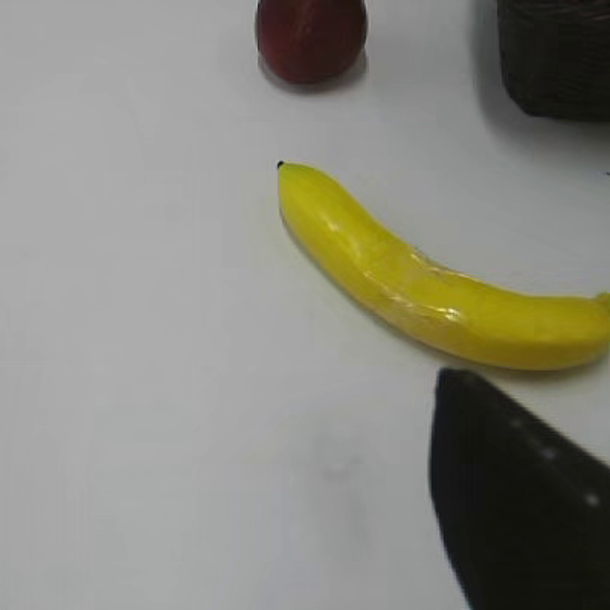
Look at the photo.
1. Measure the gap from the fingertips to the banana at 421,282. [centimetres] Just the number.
26.5
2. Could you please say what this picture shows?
It shows a yellow banana, which looks artificial, on a white surface with a dark red round object and some dark items partly in view.
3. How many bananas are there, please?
One banana
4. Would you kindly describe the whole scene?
A shiny yellow banana lies on a plain white surface, with a dark red, round fruit-like object cut off by the top edge. A dark, textured object is partly visible in the top right corner. A black shape, probably part of the gripper, reaches in from the bottom right.
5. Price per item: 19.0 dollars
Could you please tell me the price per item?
19.0 dollars
